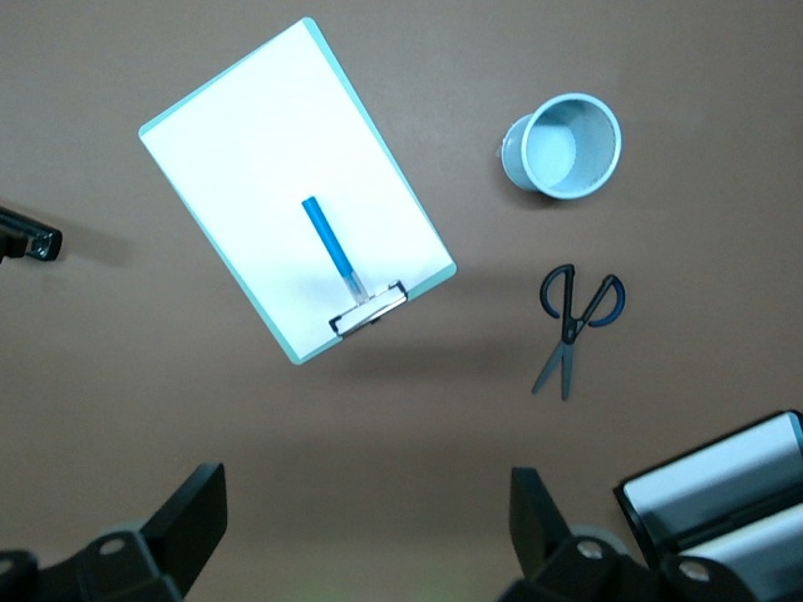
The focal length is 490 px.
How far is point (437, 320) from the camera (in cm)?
56.4
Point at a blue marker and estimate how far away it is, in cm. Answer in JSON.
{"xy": [310, 206], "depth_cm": 51.8}
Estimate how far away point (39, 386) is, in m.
0.577
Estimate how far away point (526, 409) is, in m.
0.589
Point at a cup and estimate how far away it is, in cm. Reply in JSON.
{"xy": [561, 151], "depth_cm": 51.4}
